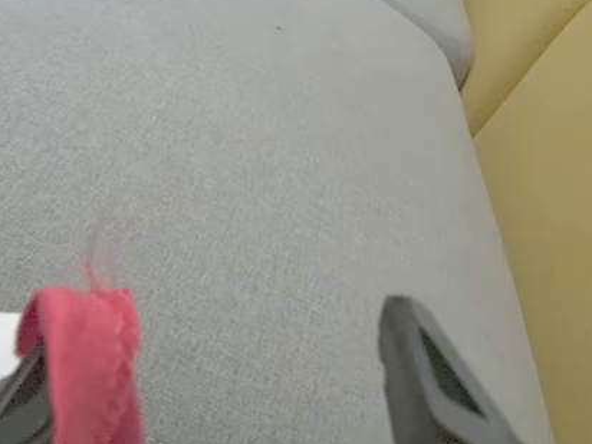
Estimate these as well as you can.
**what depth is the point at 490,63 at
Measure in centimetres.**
144 cm or so.

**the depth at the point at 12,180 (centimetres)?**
Approximately 38 cm.

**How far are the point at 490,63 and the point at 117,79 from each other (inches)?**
42 in

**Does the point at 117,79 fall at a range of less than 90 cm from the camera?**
yes

